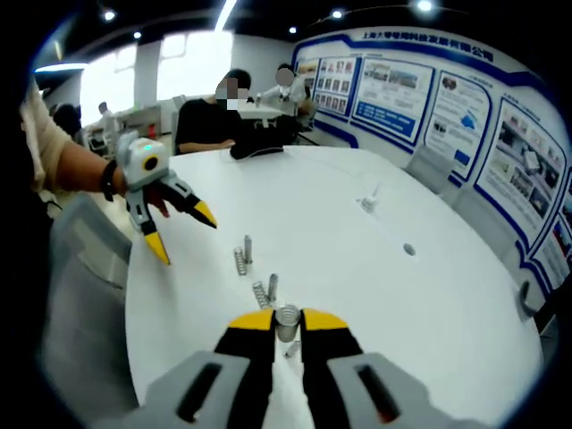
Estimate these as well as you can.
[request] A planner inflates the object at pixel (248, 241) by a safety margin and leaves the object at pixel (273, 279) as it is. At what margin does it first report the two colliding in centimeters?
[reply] 7.0cm
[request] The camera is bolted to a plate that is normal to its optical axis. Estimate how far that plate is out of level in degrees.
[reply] 53 deg
